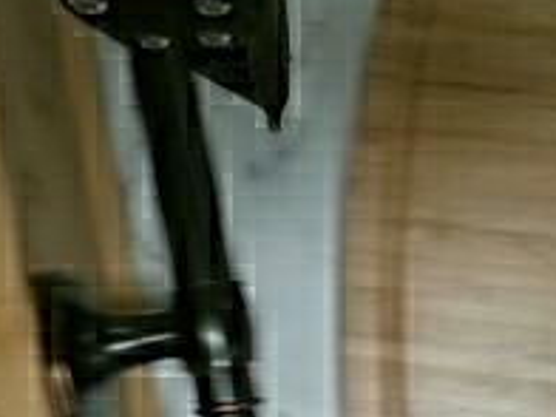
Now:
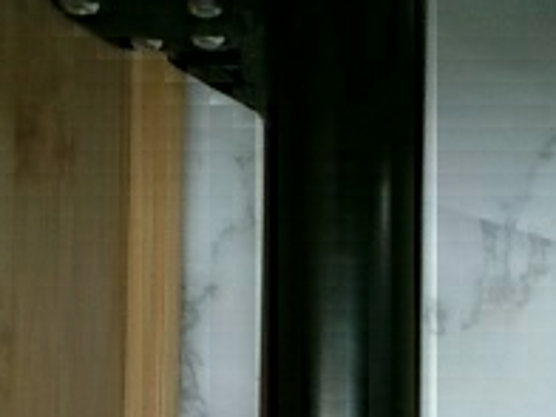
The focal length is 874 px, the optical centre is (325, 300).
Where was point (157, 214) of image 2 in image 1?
[101, 135]
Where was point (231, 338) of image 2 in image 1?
[152, 200]
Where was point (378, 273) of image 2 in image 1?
[190, 115]
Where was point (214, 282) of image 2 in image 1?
[138, 171]
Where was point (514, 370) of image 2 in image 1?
[302, 187]
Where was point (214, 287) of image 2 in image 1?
[138, 174]
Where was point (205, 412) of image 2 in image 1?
[146, 241]
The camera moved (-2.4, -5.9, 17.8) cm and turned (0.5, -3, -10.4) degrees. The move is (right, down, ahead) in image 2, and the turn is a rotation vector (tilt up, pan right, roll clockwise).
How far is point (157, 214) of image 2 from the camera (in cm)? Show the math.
Same point in image 1: (101, 135)
Lens distortion: small
Without the rotation = (101, 135) rotated by (-0.5, 3, 10.4) degrees = (181, 112)
Shift in y = 112 - 214 = -102 px
Pixels from centre = 112 - 300 = -188 px
Depth = (focal length * move down - pixels from centre * move ahead) / shift = (874 * (-5.9) - (-188) * 17.8) / (-102) = (-5156.6 - (-3346.4)) / (-102) = -1810.2 / (-102) = 17.7 cm
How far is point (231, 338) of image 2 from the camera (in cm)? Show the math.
Same point in image 1: (152, 200)
Lens distortion: small
Without the rotation = (152, 200) rotated by (-0.5, 3, 10.4) degrees = (219, 183)
Shift in y = 183 - 338 = -155 px
Pixels from centre = 183 - 300 = -117 px
Depth = (focal length * move down - pixels from centre * move ahead) / shift = (874 * (-5.9) - (-117) * 17.8) / (-155) = (-5156.6 - (-2082.6)) / (-155) = -3074 / (-155) = 19.8 cm
